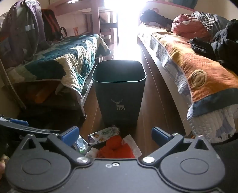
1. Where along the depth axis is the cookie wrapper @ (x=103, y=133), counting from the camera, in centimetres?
51.1 centimetres
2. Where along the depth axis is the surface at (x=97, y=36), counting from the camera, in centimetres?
78.4 centimetres
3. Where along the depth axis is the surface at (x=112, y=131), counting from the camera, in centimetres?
51.3 centimetres
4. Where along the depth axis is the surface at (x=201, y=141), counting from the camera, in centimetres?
6.6 centimetres
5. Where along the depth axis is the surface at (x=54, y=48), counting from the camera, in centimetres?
53.9 centimetres
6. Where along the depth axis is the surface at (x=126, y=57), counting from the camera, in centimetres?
124.5 centimetres
